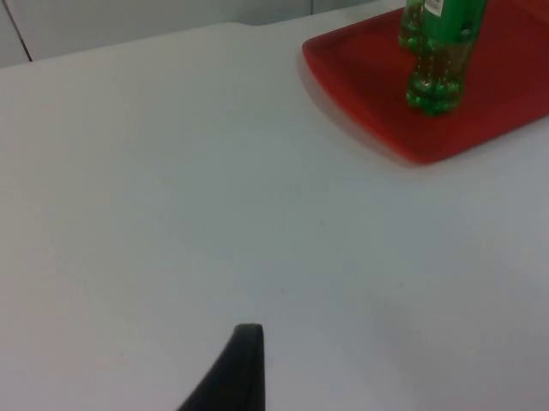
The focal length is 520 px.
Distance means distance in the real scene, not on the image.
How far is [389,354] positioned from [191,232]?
0.212 metres

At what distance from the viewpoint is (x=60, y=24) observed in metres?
0.671

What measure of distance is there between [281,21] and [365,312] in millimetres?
500

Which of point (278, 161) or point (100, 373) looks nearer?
point (100, 373)

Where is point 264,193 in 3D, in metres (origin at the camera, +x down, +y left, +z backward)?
(-0.021, 0.013, -0.531)

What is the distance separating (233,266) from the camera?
0.474 metres

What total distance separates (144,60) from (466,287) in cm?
48.7

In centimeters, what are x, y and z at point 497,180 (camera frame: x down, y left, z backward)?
(-3.5, -22.1, -53.5)

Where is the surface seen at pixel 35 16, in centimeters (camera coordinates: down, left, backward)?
(-24.5, 29.8, -65.4)

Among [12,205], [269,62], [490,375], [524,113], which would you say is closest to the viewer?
[490,375]

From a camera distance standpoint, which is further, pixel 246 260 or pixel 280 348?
pixel 246 260

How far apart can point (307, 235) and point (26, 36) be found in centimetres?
45.7

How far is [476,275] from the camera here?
46.2 cm

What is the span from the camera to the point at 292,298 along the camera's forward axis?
452mm

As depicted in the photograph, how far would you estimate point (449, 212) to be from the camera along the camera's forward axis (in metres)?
0.509

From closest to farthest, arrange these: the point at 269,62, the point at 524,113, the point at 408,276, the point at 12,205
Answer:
the point at 408,276 → the point at 12,205 → the point at 524,113 → the point at 269,62

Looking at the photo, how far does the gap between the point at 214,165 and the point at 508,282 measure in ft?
1.006

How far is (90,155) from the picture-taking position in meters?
0.575

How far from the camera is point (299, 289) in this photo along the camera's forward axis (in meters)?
0.457

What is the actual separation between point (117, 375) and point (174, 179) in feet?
0.697

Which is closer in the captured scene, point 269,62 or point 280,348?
point 280,348

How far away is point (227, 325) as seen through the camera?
437mm

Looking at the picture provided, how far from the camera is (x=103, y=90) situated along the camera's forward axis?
0.651 m
